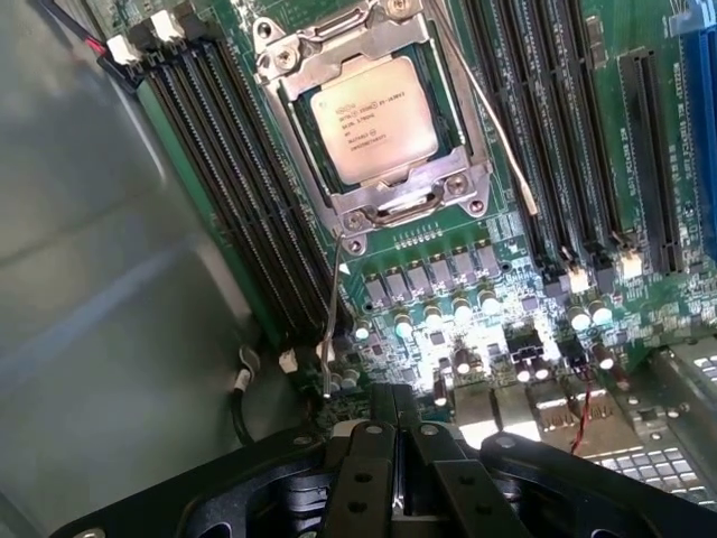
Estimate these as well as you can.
depth of the cpu @ column 369, row 118
No need to be exact.
172 mm.
Taking 300 mm as the threshold, is point column 81, row 276 beyond it from the camera? (Y/N)
N.
How far from the camera would you say point column 279, row 259 is? No need to be exact.
211 mm.
Point column 372, row 240 vs point column 618, row 506: is the first one farther from the camera? (Y/N)
Y.
Depth of point column 389, row 298 from the viewer? No need to be exact.
213 mm.
Depth estimate for point column 224, row 141, please. No need to be exact.
191 mm.
Find out if point column 241, row 160 is farther than 440 mm from the camera
(Y/N)
N.
How far apart, point to point, are the cpu @ column 369, row 118 and point column 372, row 240? No need to be exact.
55 mm.
